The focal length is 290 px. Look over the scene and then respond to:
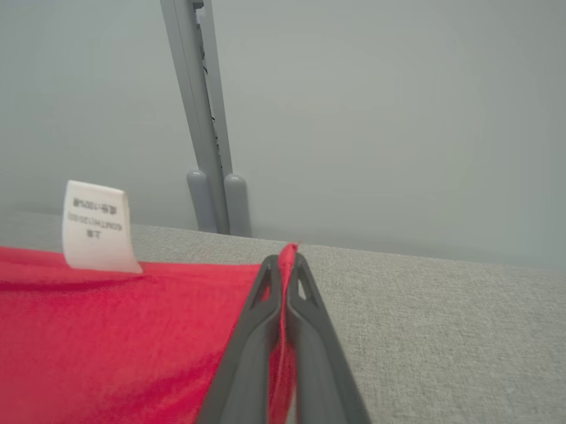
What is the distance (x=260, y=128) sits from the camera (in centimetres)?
45.2

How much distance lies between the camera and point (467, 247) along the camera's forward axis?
517mm

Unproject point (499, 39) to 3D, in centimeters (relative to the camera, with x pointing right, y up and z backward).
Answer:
(24.3, 19.4, -33.6)

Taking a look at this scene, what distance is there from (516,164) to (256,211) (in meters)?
0.412

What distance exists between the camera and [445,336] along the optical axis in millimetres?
158

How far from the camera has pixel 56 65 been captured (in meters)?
0.441

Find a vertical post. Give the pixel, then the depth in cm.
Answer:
(207, 118), 46.8 cm

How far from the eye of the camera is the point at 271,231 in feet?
1.902

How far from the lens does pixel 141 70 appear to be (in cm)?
42.9

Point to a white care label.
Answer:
[96, 227]

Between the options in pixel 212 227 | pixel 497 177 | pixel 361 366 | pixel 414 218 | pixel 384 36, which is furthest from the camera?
pixel 212 227

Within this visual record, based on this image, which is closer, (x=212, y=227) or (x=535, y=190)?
(x=535, y=190)

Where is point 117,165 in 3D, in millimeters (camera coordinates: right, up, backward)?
(-310, 86, -541)

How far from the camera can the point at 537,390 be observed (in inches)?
5.30

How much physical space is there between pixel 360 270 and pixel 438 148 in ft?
1.011

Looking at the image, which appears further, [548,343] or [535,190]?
[535,190]

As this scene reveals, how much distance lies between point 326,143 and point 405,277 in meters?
0.293

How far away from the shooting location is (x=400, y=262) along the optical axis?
0.210 metres

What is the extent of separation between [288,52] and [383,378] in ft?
1.245
